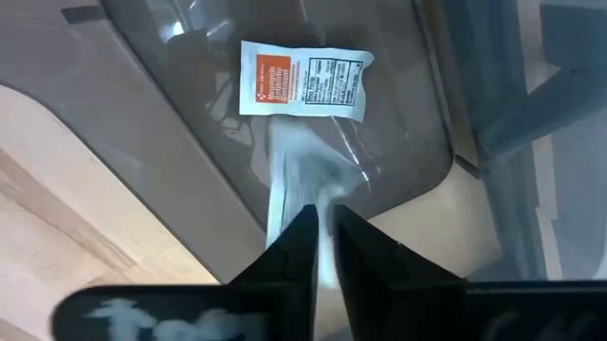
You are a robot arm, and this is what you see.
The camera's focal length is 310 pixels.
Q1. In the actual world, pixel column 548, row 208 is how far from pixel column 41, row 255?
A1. ~31.1 cm

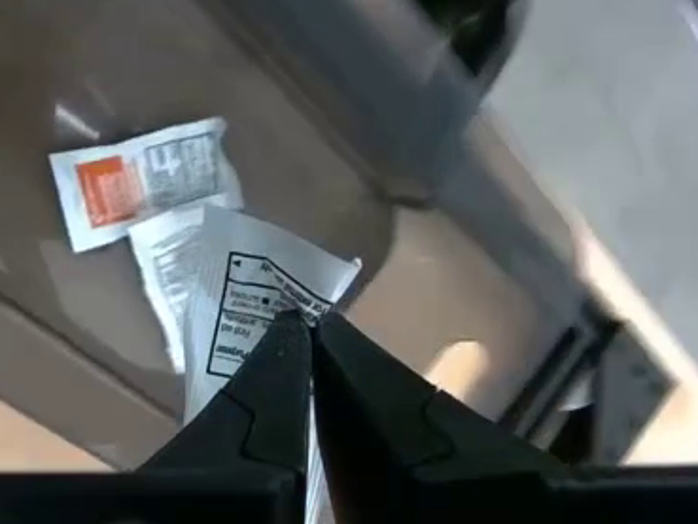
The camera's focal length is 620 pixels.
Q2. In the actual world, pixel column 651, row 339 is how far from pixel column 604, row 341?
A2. ~3.5 cm

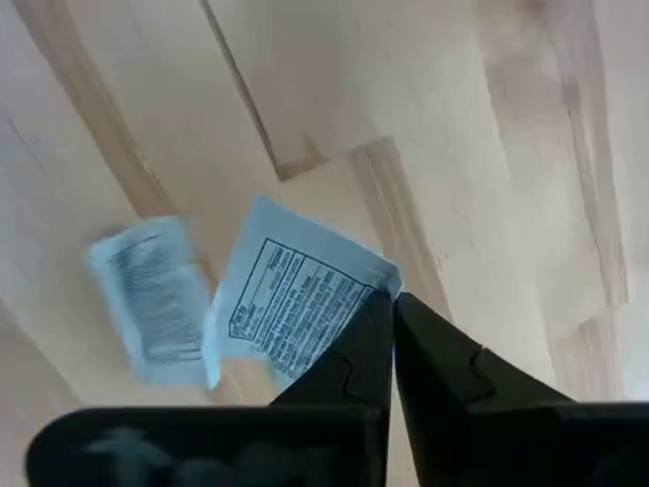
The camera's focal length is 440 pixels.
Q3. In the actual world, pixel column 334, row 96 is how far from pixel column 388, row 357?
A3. ~10.2 cm

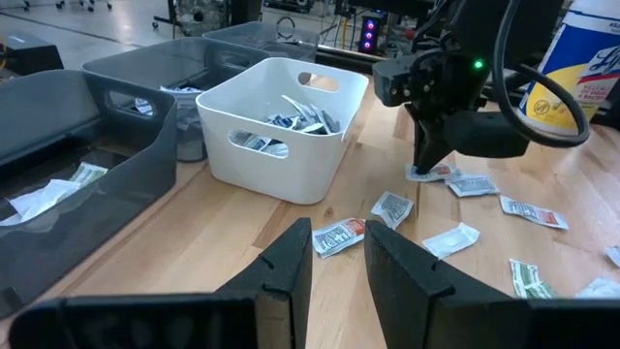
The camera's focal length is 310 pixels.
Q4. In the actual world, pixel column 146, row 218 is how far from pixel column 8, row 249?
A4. ~9.4 cm

